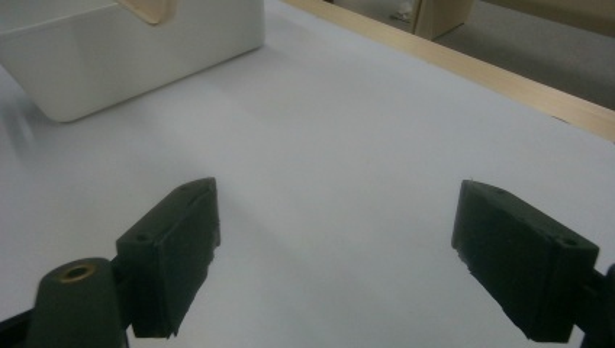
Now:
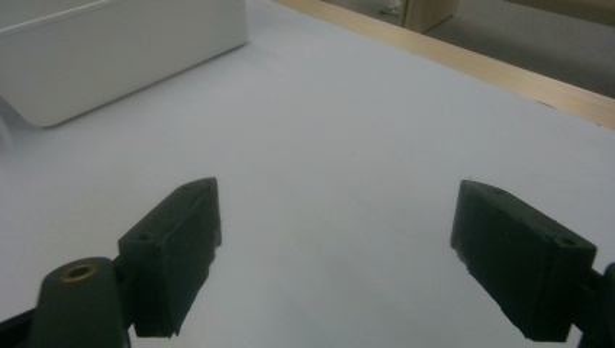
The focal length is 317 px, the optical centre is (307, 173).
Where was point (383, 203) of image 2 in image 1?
[392, 209]
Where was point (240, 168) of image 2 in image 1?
[252, 169]
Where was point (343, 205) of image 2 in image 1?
[352, 209]
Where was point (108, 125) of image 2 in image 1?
[124, 122]
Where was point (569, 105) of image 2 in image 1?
[579, 118]
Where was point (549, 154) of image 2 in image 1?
[557, 167]
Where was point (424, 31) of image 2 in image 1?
[434, 38]
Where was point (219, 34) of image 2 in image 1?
[235, 36]
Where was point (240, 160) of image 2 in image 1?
[252, 161]
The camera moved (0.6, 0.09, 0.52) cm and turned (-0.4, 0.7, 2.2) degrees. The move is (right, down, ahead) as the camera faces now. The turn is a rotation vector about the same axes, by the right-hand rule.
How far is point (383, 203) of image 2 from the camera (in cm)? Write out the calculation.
In image 1: (392, 209)
Lens distortion: small
Corrected for the turn = (392, 209) rotated by (0.4, -0.7, -2.2) degrees = (389, 203)
Disparity in x = 389 - 383 = 6 px, too small to triangulate
Depth ≈ 24.0 cm
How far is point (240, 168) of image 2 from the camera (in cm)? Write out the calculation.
In image 1: (252, 169)
Lens distortion: small
Corrected for the turn = (252, 169) rotated by (0.4, -0.7, -2.2) degrees = (248, 169)
Disparity in x = 248 - 240 = 8 px, too small to triangulate
Depth ≈ 27.0 cm
